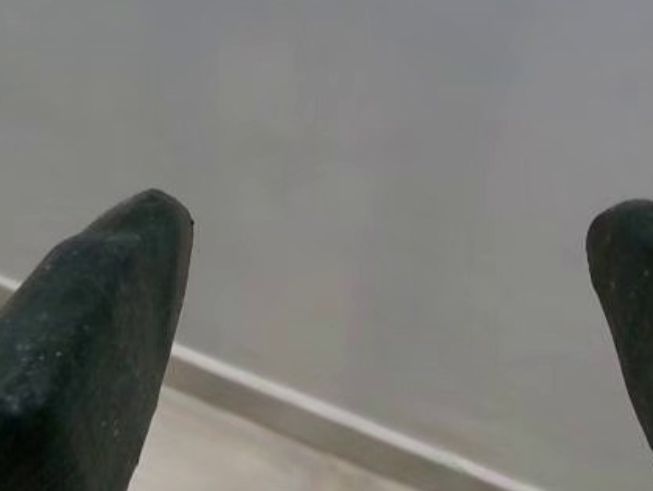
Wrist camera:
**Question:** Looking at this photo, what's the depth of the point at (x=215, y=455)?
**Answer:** Around 88.4 cm

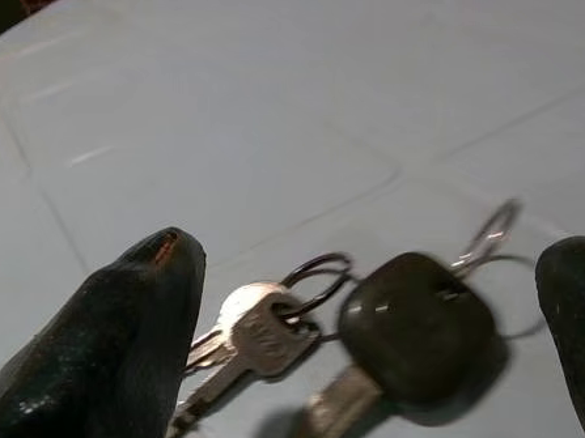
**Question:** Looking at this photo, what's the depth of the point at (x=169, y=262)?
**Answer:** Around 8.8 cm

